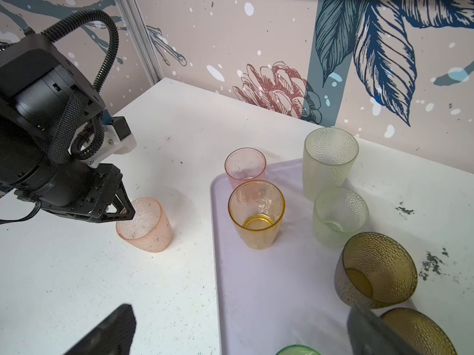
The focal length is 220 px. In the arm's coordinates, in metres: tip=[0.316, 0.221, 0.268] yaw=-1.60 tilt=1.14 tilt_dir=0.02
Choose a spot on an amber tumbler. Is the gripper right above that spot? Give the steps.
Amber tumbler: at (413, 326)
Spot straight below the gripper: (261, 353)
Offset right in the image ≈ 0.178 m
Offset up in the image ≈ 0.017 m
Image right, in the arm's axes = (cos(yaw), sin(yaw)) = (cos(-1.60), sin(-1.60)) = (-0.029, -1.000)
Image up, in the arm's axes = (-sin(yaw), cos(yaw)) = (1.000, -0.029)
Move = offset right × image right + offset up × image up = 0.178 × (-0.029, -1.000) + 0.017 × (1.000, -0.029) = (0.012, -0.178) m
Target = tip + move = (0.316, 0.221) + (0.012, -0.178) = (0.328, 0.043) m
Length of the move = √(0.012² + (-0.178)²) = 0.178 m
Lined up (within 0.02 m)? 0.178 ≥ 0.02, so no
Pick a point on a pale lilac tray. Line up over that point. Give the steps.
Pale lilac tray: at (282, 307)
Spot straight below the gripper: (261, 353)
Offset right in the image ≈ 0.036 m
Offset up in the image ≈ 0.051 m
Image right, in the arm's axes = (cos(yaw), sin(yaw)) = (cos(-1.60), sin(-1.60)) = (-0.029, -1.000)
Image up, in the arm's axes = (-sin(yaw), cos(yaw)) = (1.000, -0.029)
Move = offset right × image right + offset up × image up = 0.036 × (-0.029, -1.000) + 0.051 × (1.000, -0.029) = (0.050, -0.037) m
Target = tip + move = (0.316, 0.221) + (0.050, -0.037) = (0.366, 0.184) m
Length of the move = √(0.050² + (-0.037)²) = 0.062 m
Already lined up (within 0.02 m)? 0.062 ≥ 0.02, so no
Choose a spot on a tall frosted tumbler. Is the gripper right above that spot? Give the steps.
Tall frosted tumbler: at (331, 148)
Spot straight below the gripper: (261, 353)
Offset right in the image ≈ 0.146 m
Offset up in the image ≈ 0.270 m
Image right, in the arm's axes = (cos(yaw), sin(yaw)) = (cos(-1.60), sin(-1.60)) = (-0.029, -1.000)
Image up, in the arm's axes = (-sin(yaw), cos(yaw)) = (1.000, -0.029)
Move = offset right × image right + offset up × image up = 0.146 × (-0.029, -1.000) + 0.270 × (1.000, -0.029) = (0.266, -0.154) m
Target = tip + move = (0.316, 0.221) + (0.266, -0.154) = (0.582, 0.067) m
Length of the move = √(0.266² + (-0.154)²) = 0.307 m
Lined up (within 0.02 m)? 0.307 ≥ 0.02, so no
